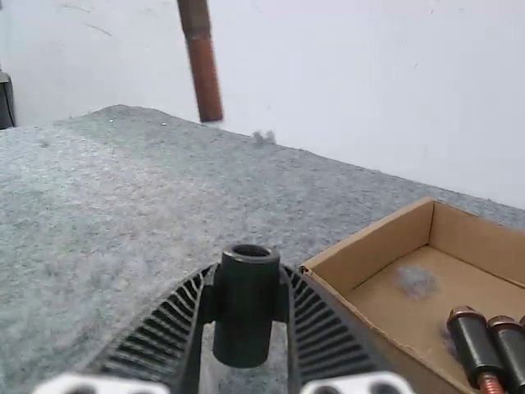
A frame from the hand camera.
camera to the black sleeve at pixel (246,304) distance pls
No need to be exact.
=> Around 5 inches
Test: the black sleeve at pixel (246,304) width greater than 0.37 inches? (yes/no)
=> Yes
